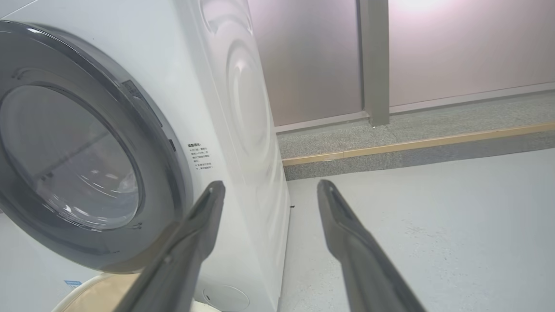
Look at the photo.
Looking through the camera, the surface at column 101, row 301 is about 520 millimeters away.
From the viewpoint of this photo, the surface at column 229, row 80 is 435 millimeters away.
The surface at column 148, row 249 has a depth from the camera of 424 millimeters.
Looking through the camera, the surface at column 183, row 117 is about 350 millimeters away.
Relative to the camera, the surface at column 524, row 188 sits at a depth of 774 millimeters.
The estimated distance from the surface at column 101, row 301 to the surface at column 127, row 67 is 531 millimeters.
Of the surface at column 253, row 198 and the surface at column 127, row 67, the shallower in depth is the surface at column 127, row 67.
